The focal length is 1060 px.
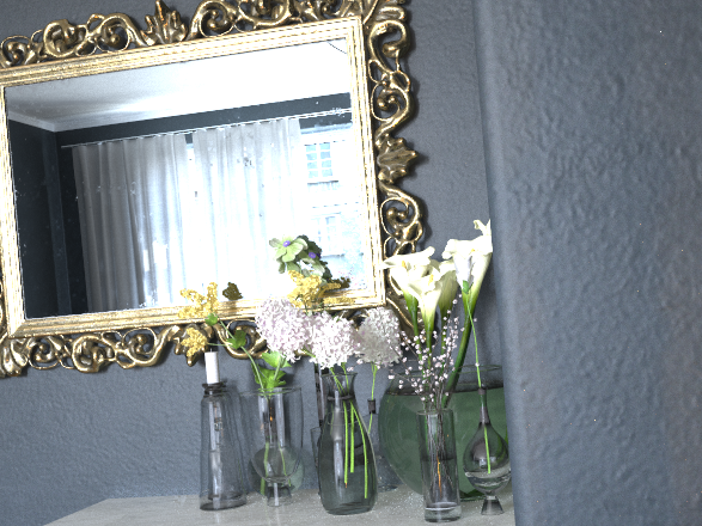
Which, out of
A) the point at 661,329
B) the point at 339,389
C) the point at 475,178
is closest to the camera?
the point at 661,329

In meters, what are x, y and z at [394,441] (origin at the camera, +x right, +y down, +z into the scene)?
(0.08, 0.32, 1.91)

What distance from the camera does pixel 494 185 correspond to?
1.07 m

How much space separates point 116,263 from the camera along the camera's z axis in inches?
91.5

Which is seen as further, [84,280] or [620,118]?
[84,280]

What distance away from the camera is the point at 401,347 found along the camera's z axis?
2200 millimetres

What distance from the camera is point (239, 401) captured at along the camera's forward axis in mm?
2065

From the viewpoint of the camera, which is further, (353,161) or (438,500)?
(353,161)

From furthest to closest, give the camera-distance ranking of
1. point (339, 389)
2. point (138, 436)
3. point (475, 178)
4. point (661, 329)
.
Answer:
point (138, 436), point (475, 178), point (339, 389), point (661, 329)

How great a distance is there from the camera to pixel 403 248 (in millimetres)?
2169

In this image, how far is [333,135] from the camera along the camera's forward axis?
2.22 meters

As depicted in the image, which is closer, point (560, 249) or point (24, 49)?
point (560, 249)

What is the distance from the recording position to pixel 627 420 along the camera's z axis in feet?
3.39

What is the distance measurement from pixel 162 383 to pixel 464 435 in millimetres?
775

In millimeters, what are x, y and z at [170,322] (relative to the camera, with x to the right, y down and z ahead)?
(-388, 128, 2278)

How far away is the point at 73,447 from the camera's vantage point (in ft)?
7.74

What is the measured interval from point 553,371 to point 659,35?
0.34 metres

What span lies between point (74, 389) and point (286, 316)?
2.46 ft

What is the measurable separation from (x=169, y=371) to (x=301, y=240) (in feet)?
1.41

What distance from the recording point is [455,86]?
2191 mm

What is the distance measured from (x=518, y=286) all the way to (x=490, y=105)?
183mm

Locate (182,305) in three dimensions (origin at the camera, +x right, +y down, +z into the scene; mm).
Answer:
(-364, 92, 2287)

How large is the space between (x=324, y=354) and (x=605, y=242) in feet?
2.87
